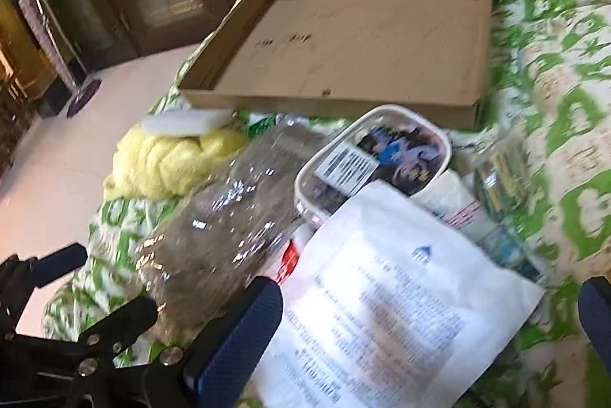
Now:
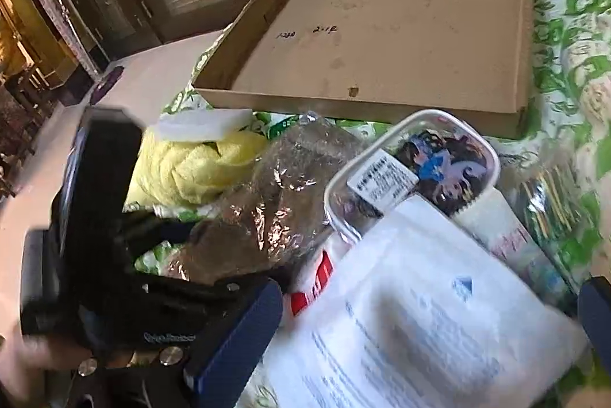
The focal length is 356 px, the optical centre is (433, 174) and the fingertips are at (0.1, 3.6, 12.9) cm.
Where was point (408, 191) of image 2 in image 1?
[370, 176]
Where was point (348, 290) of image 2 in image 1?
[317, 265]
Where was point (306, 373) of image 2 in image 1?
[279, 349]
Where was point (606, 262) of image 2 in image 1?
[555, 223]
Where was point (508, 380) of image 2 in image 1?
[470, 334]
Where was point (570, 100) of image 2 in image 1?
[526, 95]
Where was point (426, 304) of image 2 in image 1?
[390, 269]
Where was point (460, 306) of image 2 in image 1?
[421, 270]
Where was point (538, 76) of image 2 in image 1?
[496, 75]
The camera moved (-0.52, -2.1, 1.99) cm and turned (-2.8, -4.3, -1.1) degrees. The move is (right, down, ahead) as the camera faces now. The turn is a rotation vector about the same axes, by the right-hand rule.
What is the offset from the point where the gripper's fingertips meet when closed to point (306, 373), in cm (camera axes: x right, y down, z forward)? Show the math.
In image 1: (279, 349)
Lens distortion: too large to triangulate
Depth ≈ 14.8 cm
Right of the camera ≈ -6.3 cm
Down from the camera ≈ 9.8 cm
From the fingertips = (right, down, depth) − fingertips = (-6.3, 9.8, 14.8) − (0.1, 3.6, 12.9) = (-6.4, 6.2, 1.9) cm
Would the fingertips close on that exact spot? no
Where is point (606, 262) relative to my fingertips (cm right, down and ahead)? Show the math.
In image 1: (555, 223)
Lens distortion: too large to triangulate
Depth ≈ 14.6 cm
Right of the camera ≈ 7.9 cm
Down from the camera ≈ 4.0 cm
From the fingertips = (right, down, depth) − fingertips = (7.9, 4.0, 14.6) − (0.1, 3.6, 12.9) = (7.8, 0.4, 1.7) cm
Would the fingertips close on that exact spot? no
